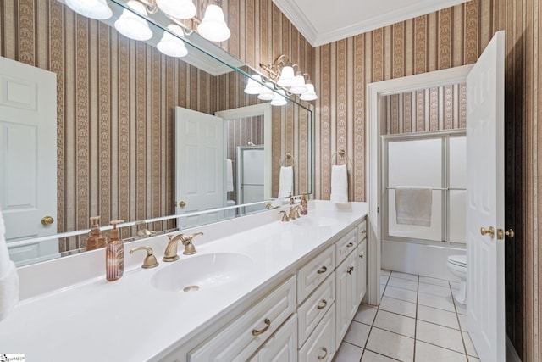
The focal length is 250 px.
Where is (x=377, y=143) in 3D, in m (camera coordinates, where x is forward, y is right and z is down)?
(2.21, 0.96, -0.33)

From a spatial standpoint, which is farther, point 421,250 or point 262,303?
point 421,250

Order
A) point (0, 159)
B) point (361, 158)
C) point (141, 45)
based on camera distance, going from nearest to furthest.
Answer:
1. point (0, 159)
2. point (141, 45)
3. point (361, 158)

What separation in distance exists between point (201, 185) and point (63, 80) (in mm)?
697

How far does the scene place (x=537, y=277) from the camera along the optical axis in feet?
4.01

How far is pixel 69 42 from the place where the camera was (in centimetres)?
80

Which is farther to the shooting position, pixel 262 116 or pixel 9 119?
pixel 262 116

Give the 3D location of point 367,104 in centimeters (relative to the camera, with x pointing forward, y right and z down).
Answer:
(225, 89, -70)

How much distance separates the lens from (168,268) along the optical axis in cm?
96

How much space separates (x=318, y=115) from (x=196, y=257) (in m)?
1.94

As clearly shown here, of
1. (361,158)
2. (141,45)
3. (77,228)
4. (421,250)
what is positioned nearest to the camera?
(77,228)

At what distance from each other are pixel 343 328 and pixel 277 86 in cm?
181

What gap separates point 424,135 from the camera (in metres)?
2.93

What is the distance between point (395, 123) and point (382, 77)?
4.95 ft

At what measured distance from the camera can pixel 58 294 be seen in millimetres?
743

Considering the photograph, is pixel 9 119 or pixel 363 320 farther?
pixel 363 320

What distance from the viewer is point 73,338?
0.53m

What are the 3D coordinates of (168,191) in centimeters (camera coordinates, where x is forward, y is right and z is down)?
(113, -47, 5)

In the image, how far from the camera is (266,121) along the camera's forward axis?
187cm

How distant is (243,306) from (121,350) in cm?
33

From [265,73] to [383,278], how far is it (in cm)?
251

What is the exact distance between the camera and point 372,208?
2.24 m

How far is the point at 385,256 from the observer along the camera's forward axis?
3020 mm
